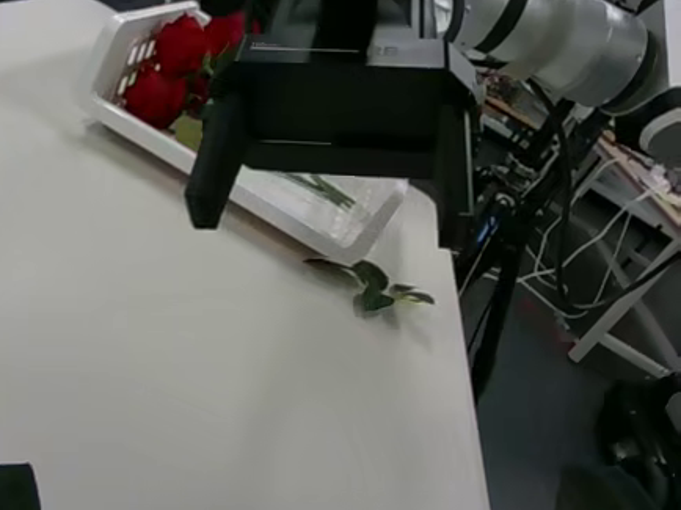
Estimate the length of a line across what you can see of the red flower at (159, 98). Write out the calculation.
Actual size ≈ 6.3 cm
Edge pixels: (132, 85), (182, 110)
Apparent size = √((182 − 132)² + (110 − 85)²) = 56 px
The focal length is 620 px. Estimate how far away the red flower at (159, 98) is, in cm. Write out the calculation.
Distance from the camera = focal length × actual size ÷ apparent size = 620 × 6.3 ÷ 56 = 69.8 cm
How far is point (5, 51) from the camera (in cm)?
72.7
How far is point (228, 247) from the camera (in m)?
0.62
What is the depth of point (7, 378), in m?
0.38
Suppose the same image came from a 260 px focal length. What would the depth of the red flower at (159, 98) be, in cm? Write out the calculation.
Distance from the camera = focal length × actual size ÷ apparent size = 260 × 6.3 ÷ 56 = 29.2 cm
